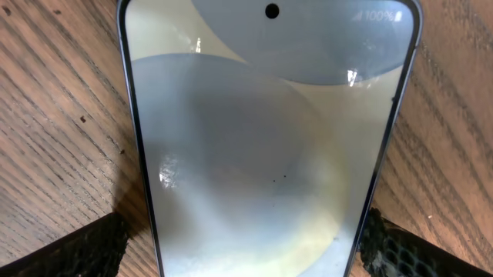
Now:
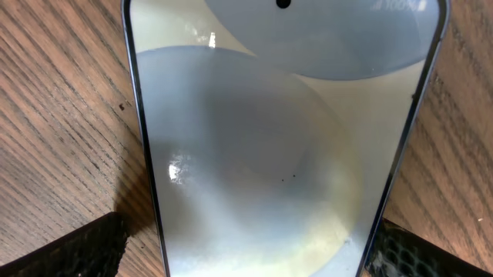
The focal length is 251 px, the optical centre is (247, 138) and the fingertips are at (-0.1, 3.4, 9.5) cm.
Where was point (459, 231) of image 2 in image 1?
[412, 228]
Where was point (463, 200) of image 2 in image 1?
[413, 199]
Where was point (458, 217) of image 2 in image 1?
[410, 215]
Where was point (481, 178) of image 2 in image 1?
[427, 178]
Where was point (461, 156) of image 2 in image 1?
[408, 159]
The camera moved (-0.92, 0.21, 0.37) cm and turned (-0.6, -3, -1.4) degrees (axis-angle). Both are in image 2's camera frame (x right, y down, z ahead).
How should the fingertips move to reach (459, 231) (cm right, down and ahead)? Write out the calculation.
In image 1: (412, 228)
Lens distortion: small
With the camera's turn undone = (412, 228) rotated by (0.6, 3, 1.4) degrees = (428, 233)
Parallax in x = 428 − 459 = -31 px
Pixels from centre = 428 − 247 = 181 px
Depth = (focal length × move right − pixels from centre × move ahead) ÷ parallax = (251 × (-0.92) − 181 × 0.37) ÷ (-31) = (-230.92 − 66.97) ÷ (-31) = -297.89 ÷ (-31) = 9.6 cm
Right of the camera = (x − centre x) × depth ÷ focal length = (459 − 247) × 9.6 ÷ 251 = 8.1 cm
Down from the camera = (y − centre y) × depth ÷ focal length = (231 − 138) × 9.6 ÷ 251 = 3.6 cm
From the fingertips = (right, down, depth) − fingertips = (8.1, 3.6, 9.6) − (-0.1, 3.4, 9.5) = (8.2, 0.2, 0.1) cm
If I closed now, would that point be between the fingertips? no
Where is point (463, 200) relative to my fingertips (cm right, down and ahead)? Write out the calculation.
In image 1: (413, 199)
Lens distortion: small
With the camera's turn undone = (413, 199) rotated by (0.6, 3, 1.4) degrees = (431, 203)
Parallax in x = 431 − 463 = -32 px
Pixels from centre = 431 − 247 = 184 px
Depth = (focal length × move right − pixels from centre × move ahead) ÷ parallax = (251 × (-0.92) − 184 × 0.37) ÷ (-32) = (-230.92 − 68.08) ÷ (-32) = -299 ÷ (-32) = 9.3 cm
Right of the camera ≈ 8.2 cm
Down from the camera ≈ 2.3 cm
From the fingertips = (right, down, depth) − fingertips = (8.2, 2.3, 9.3) − (-0.1, 3.4, 9.5) = (8.3, -1.1, -0.2) cm
If I closed now, would that point be between the fingertips? no
